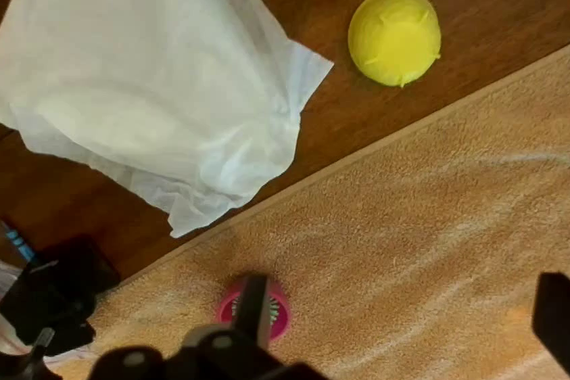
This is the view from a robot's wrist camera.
Q: gripper aperture needed for the yellow dome-shaped cup near [393, 37]? Tell me briefly.
A: Side to side, the width of the yellow dome-shaped cup near [393, 37] is about 5.6 centimetres.
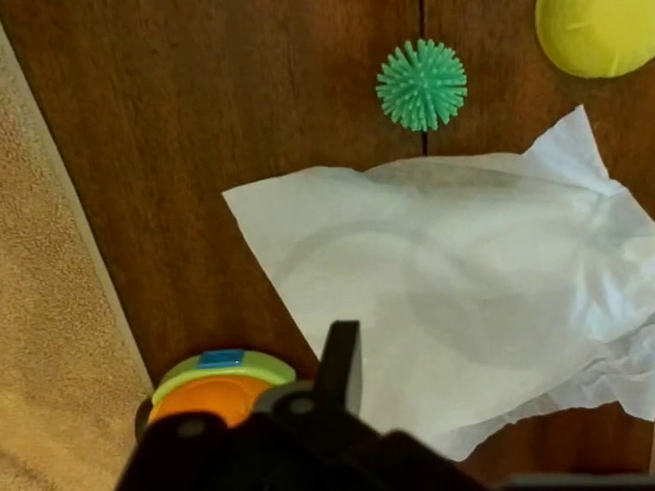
Q: gripper aperture needed for the green ball near [423, 76]? Tell me briefly.
A: Side to side, the width of the green ball near [423, 76] is about 4.1 centimetres.
